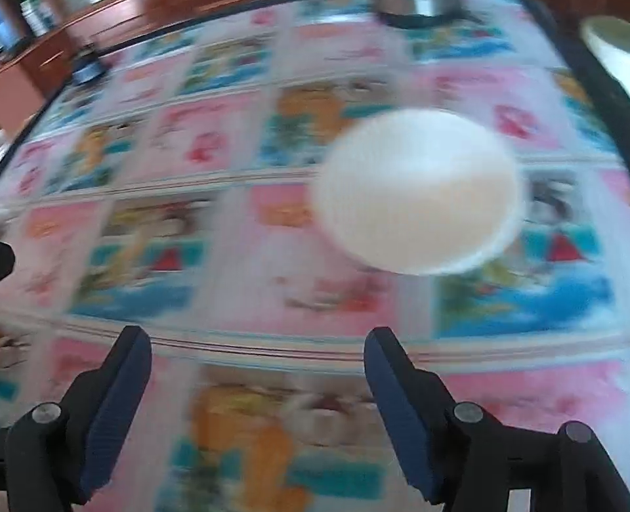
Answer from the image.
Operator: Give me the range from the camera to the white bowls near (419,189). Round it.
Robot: 0.27 meters
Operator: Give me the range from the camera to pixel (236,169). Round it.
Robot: 0.34 meters
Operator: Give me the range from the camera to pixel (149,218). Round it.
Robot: 0.33 meters
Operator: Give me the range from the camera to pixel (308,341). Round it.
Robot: 0.24 meters
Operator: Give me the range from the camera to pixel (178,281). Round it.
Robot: 0.29 meters
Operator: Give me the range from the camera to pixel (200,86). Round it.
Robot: 0.45 meters
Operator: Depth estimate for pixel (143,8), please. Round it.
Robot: 1.12 meters
